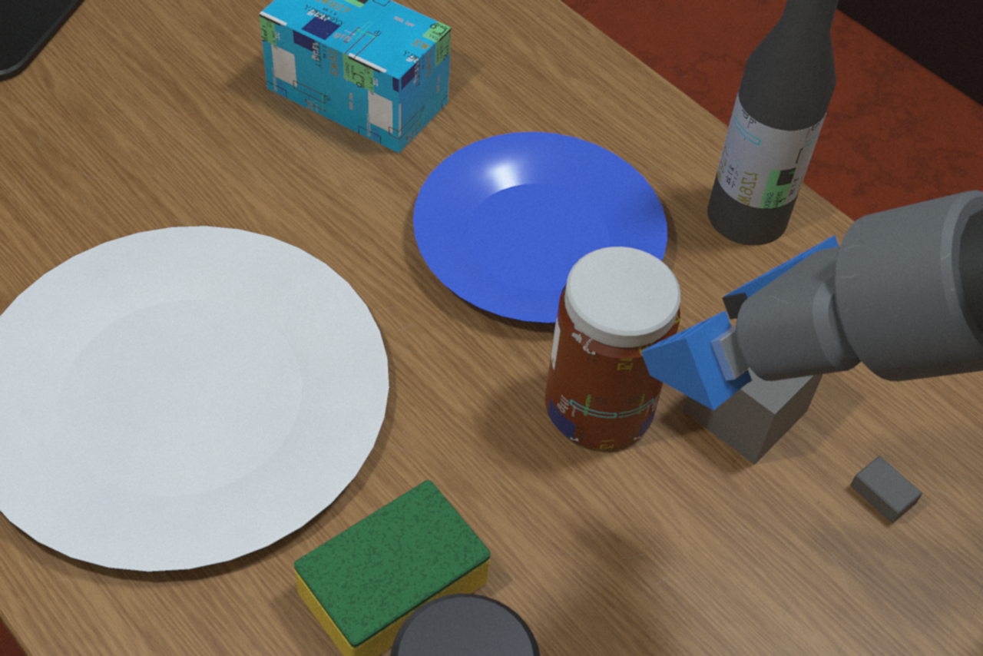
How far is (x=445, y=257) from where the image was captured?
923 millimetres

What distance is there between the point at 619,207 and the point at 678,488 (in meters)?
0.23

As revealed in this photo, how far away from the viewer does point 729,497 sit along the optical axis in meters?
0.83

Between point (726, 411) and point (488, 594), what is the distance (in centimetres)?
19.0

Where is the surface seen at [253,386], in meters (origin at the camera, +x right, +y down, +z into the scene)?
(-0.155, 0.038, 0.861)

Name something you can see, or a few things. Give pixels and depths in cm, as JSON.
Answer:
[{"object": "jar", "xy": [609, 346], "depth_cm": 76.6}, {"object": "plate", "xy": [530, 218], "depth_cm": 96.3}]

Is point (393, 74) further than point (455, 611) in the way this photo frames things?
Yes

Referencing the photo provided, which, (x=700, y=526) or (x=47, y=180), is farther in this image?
(x=47, y=180)

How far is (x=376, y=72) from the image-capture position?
95.0 cm

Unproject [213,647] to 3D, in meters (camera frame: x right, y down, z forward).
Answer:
(-0.158, 0.182, 0.756)

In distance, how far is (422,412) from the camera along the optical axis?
33.89 inches

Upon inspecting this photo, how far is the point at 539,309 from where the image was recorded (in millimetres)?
898

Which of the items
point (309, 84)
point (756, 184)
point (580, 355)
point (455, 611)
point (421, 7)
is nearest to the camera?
point (455, 611)

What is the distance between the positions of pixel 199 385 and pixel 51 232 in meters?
0.18

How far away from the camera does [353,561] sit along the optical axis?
0.75 metres

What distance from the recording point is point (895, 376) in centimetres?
56.6

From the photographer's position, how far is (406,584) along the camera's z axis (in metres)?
0.75

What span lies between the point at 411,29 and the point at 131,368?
32.0 cm
